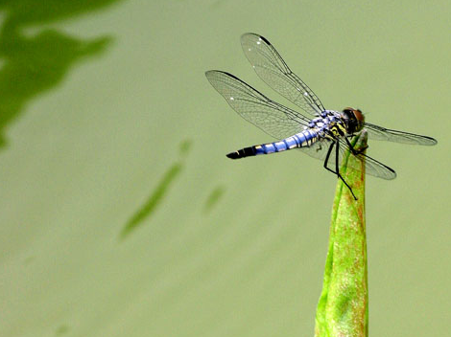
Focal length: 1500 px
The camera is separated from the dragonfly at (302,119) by 42.1 cm.
